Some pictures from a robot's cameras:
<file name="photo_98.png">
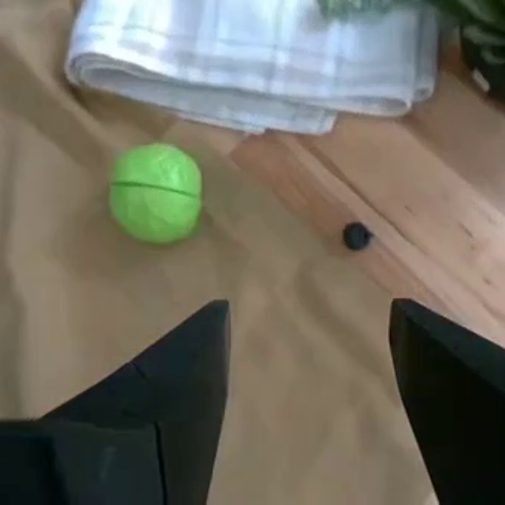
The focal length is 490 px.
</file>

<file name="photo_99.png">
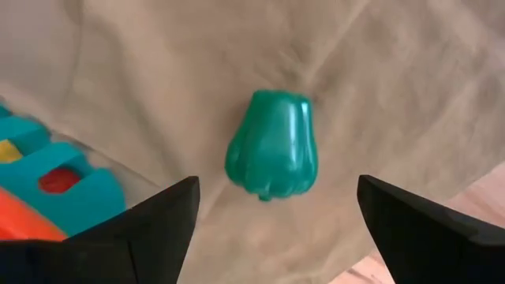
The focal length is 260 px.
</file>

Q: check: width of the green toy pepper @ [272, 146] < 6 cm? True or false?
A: True.
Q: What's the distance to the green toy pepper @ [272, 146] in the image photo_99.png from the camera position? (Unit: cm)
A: 11.6
